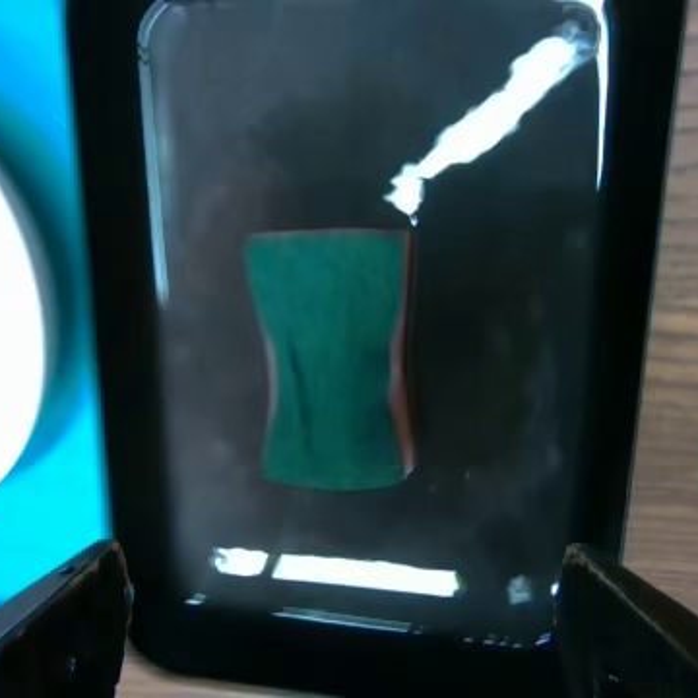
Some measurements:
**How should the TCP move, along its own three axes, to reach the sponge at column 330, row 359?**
Left 0.004 m, then down 0.037 m, then forward 0.152 m

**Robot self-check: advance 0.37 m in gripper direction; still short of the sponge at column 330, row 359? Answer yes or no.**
No

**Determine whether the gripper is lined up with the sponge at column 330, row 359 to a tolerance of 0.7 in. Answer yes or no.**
No

